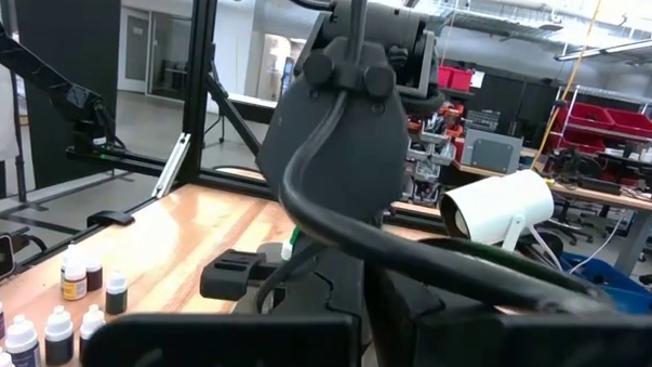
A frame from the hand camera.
1. From this vantage point, how far off is the point at (x=10, y=205)?
about 2.23 metres
2. From this vantage point, how far off is the point at (x=582, y=142)?
about 3.59 metres
3. From this vantage point, how far off is the point at (x=104, y=208)?
about 2.45 metres
4. From this vantage point, how far off is the point at (x=193, y=305)?
about 0.38 metres
5. From this vantage point, how far off is the point at (x=16, y=301)?
about 0.34 metres
6. From this vantage point, how far off is the point at (x=640, y=112)?
about 3.67 metres
